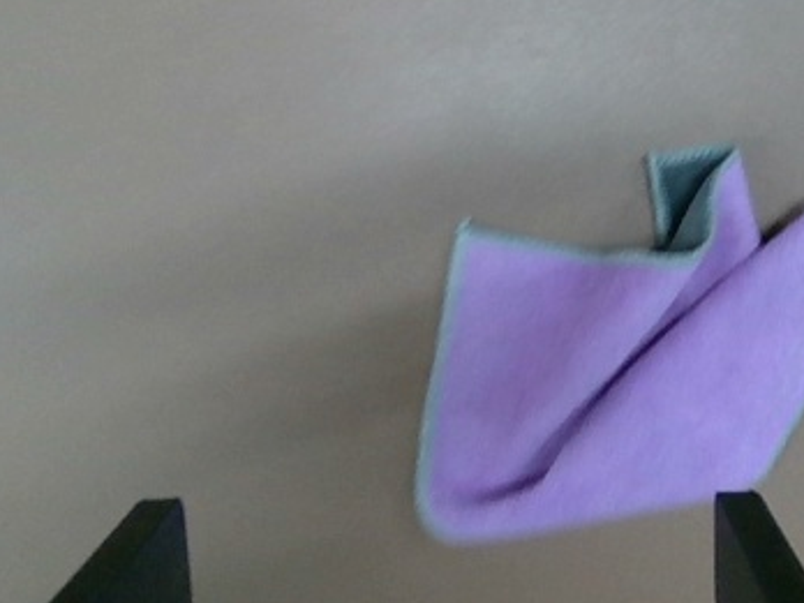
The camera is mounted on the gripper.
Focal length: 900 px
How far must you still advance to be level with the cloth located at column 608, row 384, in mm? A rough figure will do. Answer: 252
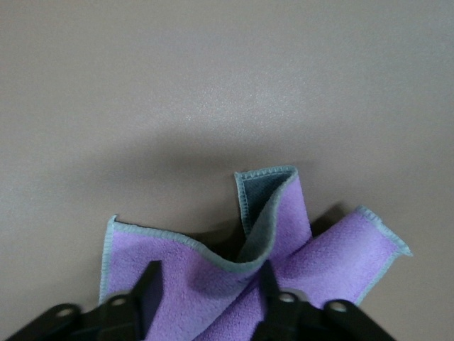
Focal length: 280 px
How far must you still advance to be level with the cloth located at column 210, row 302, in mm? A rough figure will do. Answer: 7
